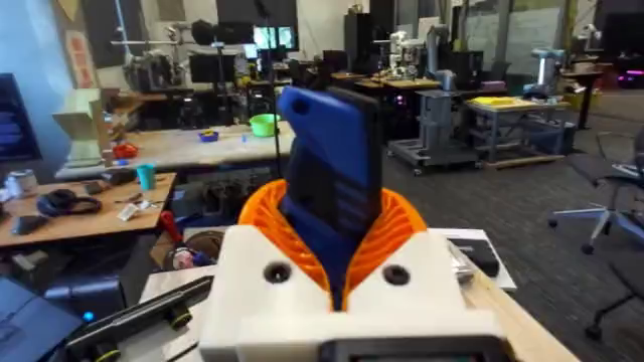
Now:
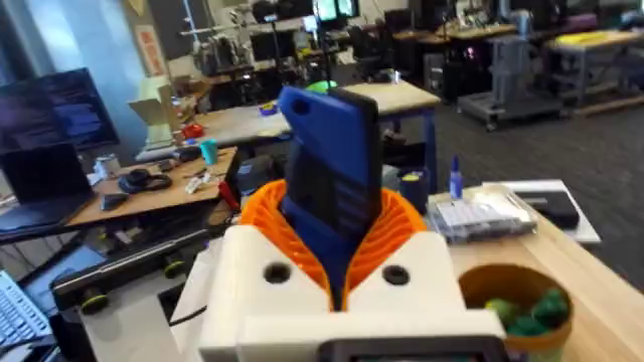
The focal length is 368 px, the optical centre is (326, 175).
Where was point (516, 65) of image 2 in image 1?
[440, 117]
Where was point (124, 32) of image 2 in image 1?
[52, 37]
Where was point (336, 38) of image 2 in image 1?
[275, 69]
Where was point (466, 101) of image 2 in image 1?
[396, 145]
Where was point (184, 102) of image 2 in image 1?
[116, 118]
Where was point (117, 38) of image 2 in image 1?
[43, 42]
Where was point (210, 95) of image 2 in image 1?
[140, 112]
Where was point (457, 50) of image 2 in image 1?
[389, 97]
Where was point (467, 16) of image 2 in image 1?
[399, 67]
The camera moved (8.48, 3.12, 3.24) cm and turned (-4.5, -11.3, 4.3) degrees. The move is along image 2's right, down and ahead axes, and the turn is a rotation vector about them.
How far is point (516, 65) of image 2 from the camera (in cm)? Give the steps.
Same point in image 1: (440, 117)
Lens distortion: small
With the camera's turn undone = (440, 117) rotated by (4.5, 11.3, -4.3) degrees = (522, 68)
Disparity in x = 522 - 516 = 6 px, too small to triangulate
Depth by eye ≈ 385.3 cm
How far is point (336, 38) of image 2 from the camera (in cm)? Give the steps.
Same point in image 1: (275, 69)
Lens distortion: small
With the camera's turn undone = (275, 69) rotated by (4.5, 11.3, -4.3) degrees = (339, 40)
Disparity in x = 339 - 336 = 3 px, too small to triangulate
Depth by eye ≈ 607.5 cm
